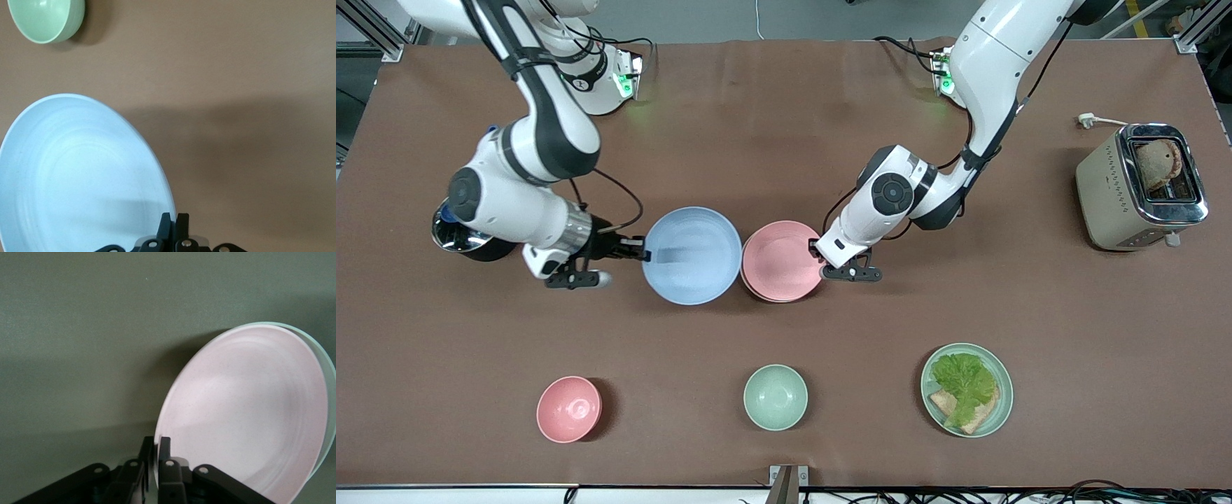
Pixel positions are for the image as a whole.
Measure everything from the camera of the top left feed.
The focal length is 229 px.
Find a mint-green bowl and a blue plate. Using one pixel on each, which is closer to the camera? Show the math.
Mint-green bowl: pixel (45, 17), depth ≈ 38.8 cm
Blue plate: pixel (77, 183), depth ≈ 20.0 cm
Compare the depths: 20.0 < 38.8
Closer to the camera: blue plate
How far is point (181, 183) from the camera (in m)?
0.383
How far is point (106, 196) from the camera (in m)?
0.193
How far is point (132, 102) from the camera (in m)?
0.384
